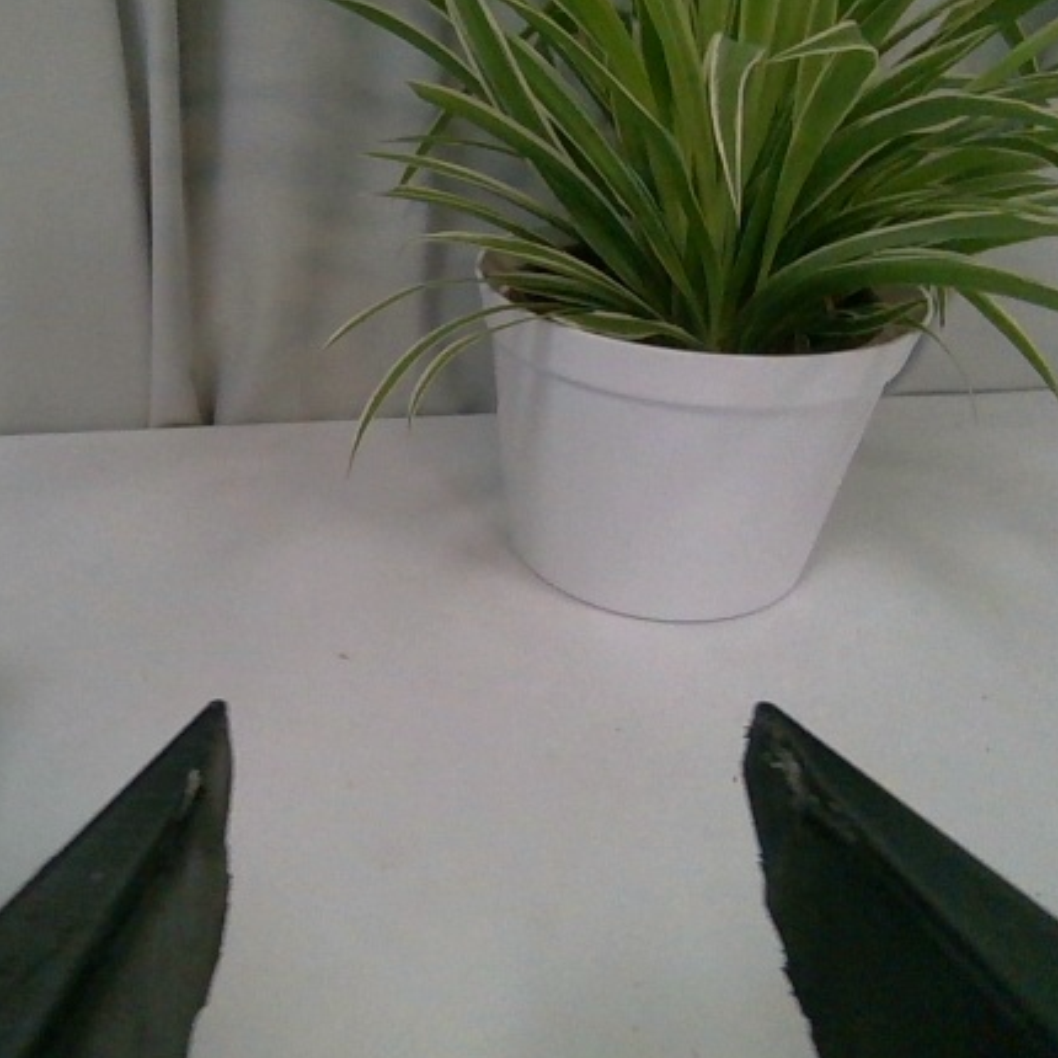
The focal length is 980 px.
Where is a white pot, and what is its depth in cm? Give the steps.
Location: (670, 478)
Endpoints: (503, 465), (842, 478)
Size in pixels = sqrt((842 - 503)**2 + (478 - 465)**2) = 339 px
Physical size ~ 13.9 cm
Depth = focal length * physical size / size in pixels = 980 * 13.9 / 339 = 40.2 cm
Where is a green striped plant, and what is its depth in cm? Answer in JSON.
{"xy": [773, 111], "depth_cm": 32.3}
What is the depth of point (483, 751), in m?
0.357
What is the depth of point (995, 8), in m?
0.291
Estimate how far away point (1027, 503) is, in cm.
51.3
